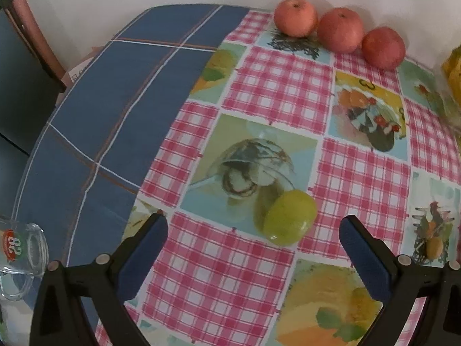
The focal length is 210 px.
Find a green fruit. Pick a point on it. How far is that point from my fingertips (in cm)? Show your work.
Where the fingertips would meet: at (251, 208), depth ≈ 13.1 cm
Green fruit: at (294, 211), depth ≈ 15.1 cm
Ahead = object depth − fingertip depth = 15.1 − 13.1 = 2.0 cm
Right of the fingertips ≈ 3.3 cm
Down from the fingertips ≈ 0.9 cm
Total distance = √(ahead² + right² + down²) = √(2.0² + 3.3² + 0.9²) = 4.0 cm
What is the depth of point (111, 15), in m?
0.40
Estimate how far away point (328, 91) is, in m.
0.23
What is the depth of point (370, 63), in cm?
26.1
